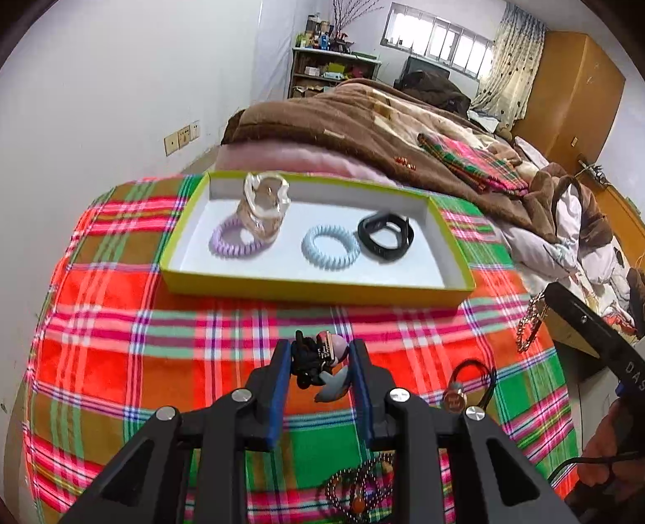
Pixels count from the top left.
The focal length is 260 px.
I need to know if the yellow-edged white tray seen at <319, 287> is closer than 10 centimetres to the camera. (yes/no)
No.
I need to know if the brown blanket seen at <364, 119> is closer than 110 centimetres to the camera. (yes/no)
Yes.
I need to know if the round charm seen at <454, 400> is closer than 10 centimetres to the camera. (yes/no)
No.
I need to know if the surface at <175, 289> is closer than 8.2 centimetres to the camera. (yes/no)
No.
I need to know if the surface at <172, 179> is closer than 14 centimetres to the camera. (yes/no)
No.
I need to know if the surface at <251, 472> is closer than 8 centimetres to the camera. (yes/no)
No.
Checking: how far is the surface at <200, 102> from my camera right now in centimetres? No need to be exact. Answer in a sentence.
The depth of the surface at <200, 102> is 98 centimetres.
